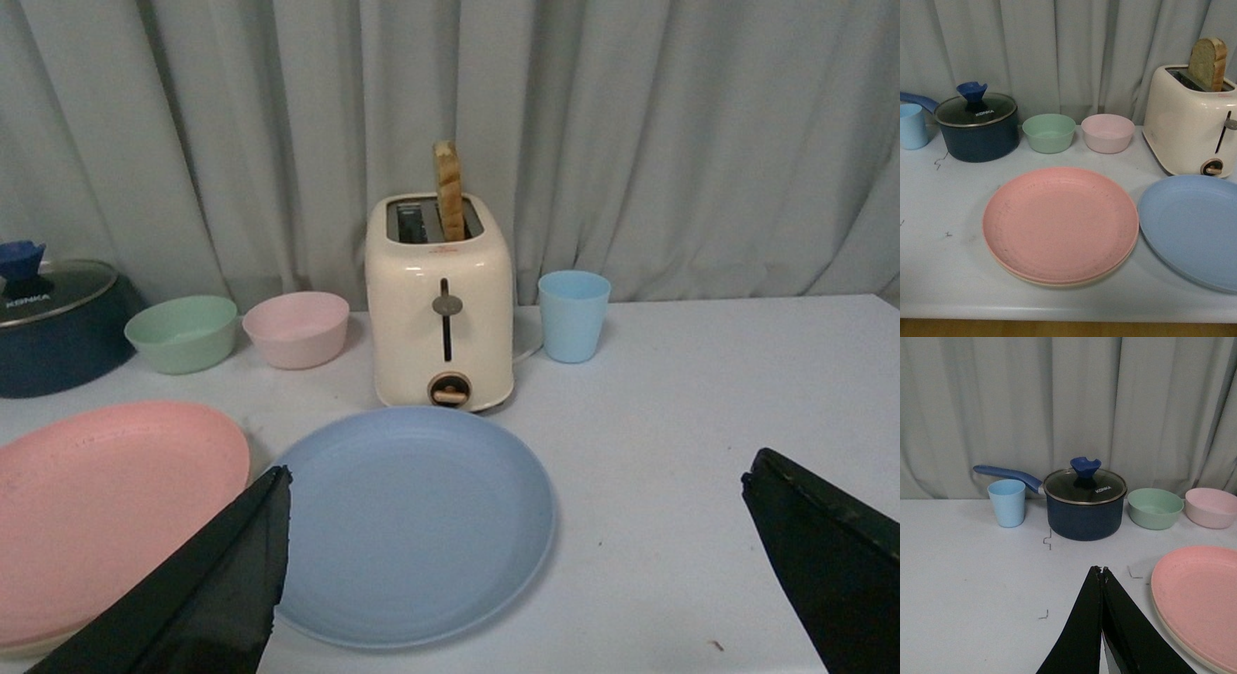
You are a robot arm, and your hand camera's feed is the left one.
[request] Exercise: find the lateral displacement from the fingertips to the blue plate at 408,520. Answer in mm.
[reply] Left 41 mm
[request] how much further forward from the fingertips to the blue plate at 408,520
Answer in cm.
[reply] Approx. 22.7 cm
